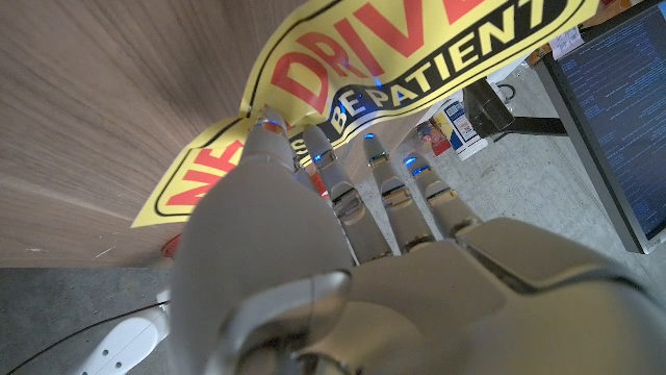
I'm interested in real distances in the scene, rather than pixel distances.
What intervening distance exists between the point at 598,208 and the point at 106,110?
1.85 metres

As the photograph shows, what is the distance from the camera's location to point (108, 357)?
0.34m

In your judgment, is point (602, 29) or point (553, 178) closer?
point (602, 29)

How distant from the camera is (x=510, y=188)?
3.730 ft

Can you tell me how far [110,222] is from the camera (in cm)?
27.2

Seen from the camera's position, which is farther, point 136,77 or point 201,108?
point 201,108

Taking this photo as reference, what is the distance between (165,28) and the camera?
139mm

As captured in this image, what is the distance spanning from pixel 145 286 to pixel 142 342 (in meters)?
0.57

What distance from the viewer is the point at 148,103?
0.566ft

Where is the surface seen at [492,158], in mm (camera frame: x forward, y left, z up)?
(1161, -798, 185)

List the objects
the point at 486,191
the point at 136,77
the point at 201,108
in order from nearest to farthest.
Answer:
1. the point at 136,77
2. the point at 201,108
3. the point at 486,191

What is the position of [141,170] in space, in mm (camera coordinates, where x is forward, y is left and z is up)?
(228, 191, 26)

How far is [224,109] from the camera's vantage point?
219 millimetres

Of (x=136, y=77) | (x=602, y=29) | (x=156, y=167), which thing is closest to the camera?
(x=136, y=77)

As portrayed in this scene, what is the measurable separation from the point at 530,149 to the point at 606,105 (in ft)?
3.11

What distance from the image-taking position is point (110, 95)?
15.4cm

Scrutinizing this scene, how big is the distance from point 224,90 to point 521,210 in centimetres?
136.5

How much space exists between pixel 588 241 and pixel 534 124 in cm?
92.8

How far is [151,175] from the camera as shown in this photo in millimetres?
242

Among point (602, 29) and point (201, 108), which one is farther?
point (602, 29)

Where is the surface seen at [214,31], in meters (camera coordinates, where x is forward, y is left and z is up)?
(0.155, 0.080, 0.103)

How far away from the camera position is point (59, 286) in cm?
74.4

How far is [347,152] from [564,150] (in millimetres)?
1419
